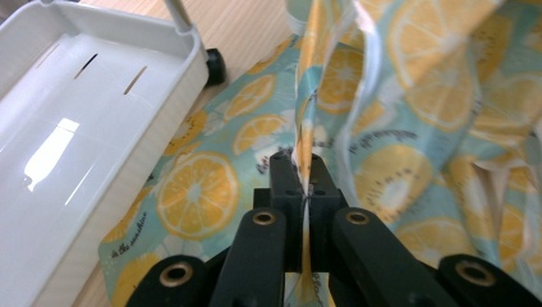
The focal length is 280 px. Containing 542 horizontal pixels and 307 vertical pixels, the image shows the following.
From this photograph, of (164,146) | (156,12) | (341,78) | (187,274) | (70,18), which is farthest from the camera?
(156,12)

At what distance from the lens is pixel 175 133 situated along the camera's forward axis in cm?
22.3

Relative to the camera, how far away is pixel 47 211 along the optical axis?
223mm

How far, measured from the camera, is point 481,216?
0.170 meters

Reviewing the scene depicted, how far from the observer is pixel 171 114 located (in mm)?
212

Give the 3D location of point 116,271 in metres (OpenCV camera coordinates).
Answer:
(-0.097, 0.075, 0.174)

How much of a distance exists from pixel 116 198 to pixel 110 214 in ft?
0.035

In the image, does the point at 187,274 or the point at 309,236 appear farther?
the point at 309,236

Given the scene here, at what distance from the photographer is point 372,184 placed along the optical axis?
13.8cm

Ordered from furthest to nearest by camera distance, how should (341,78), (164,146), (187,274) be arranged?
(164,146)
(341,78)
(187,274)

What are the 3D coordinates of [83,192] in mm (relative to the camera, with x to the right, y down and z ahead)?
(-153, 32, 225)

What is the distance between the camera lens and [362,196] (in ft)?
0.448

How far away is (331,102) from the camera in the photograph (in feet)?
0.532

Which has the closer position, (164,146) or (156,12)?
(164,146)

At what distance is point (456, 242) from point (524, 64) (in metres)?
0.117

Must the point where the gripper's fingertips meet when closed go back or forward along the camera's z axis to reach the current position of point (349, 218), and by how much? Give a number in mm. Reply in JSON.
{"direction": "back", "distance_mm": 42}

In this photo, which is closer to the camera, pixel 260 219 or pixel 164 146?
pixel 260 219

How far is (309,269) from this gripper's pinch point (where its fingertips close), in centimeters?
4.1

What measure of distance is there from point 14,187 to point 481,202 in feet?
1.172

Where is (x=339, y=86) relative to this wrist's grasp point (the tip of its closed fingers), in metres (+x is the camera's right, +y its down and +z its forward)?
(0.031, -0.047, 0.050)

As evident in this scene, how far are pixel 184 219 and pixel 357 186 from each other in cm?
10.5

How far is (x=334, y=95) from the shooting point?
0.535 feet

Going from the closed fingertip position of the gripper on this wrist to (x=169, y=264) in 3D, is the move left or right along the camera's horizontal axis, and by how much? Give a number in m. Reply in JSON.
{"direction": "left", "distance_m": 0.031}

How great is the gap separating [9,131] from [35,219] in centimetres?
10.2

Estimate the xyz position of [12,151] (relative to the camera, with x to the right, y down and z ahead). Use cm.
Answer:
(-23.6, -0.2, 25.1)

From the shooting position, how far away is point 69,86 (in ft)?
0.903

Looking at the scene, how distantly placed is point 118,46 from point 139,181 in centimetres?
17.0
